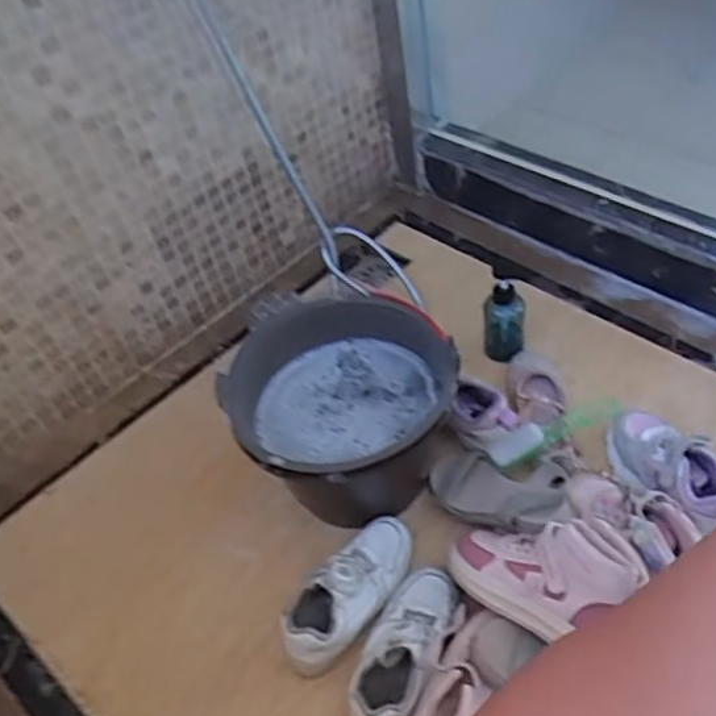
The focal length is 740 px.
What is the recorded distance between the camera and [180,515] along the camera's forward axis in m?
1.060

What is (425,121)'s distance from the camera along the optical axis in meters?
1.437

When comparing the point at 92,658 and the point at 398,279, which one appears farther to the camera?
the point at 398,279

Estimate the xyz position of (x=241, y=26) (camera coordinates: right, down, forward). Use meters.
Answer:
(-0.168, -0.483, 1.071)

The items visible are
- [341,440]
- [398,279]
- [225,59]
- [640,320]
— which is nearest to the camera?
[341,440]

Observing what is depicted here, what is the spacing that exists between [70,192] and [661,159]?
113.1cm

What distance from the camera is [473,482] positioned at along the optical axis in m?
0.959

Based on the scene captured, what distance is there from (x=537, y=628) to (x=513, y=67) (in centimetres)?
134.8

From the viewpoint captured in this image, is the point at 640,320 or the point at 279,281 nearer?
the point at 640,320

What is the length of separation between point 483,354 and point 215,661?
0.577 m

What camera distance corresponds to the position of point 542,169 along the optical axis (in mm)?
1293

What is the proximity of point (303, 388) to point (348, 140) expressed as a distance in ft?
1.943

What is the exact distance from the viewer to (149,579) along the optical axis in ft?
3.274

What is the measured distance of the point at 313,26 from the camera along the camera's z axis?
1.179 m

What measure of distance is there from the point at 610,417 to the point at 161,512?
2.081ft

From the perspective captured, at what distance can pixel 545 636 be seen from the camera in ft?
2.529

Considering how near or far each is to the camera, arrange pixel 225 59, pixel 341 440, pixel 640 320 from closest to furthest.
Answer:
pixel 341 440, pixel 225 59, pixel 640 320

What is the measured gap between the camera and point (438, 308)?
1.268m

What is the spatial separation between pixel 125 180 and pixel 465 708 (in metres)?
0.818

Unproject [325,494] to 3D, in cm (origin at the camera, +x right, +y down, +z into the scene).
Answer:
(-4.1, 18.0, 100.0)

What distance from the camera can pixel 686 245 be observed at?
1.099m

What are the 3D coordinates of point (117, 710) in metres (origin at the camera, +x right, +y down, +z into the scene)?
(-0.271, 0.401, 0.893)
